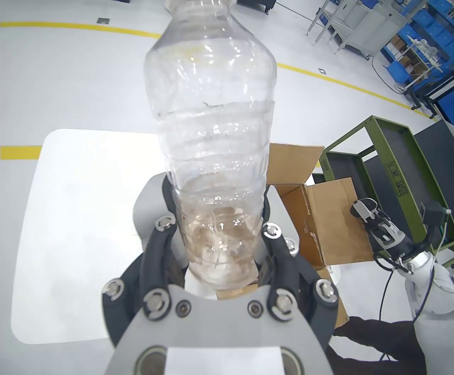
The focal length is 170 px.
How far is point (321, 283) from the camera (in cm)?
7.2
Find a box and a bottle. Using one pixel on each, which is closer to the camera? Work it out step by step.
Box: pixel (331, 236), depth ≈ 44.9 cm
Bottle: pixel (210, 76), depth ≈ 7.6 cm
Comparison: 7.6 < 44.9
Closer: bottle
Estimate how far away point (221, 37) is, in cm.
7.5
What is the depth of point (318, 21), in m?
3.274
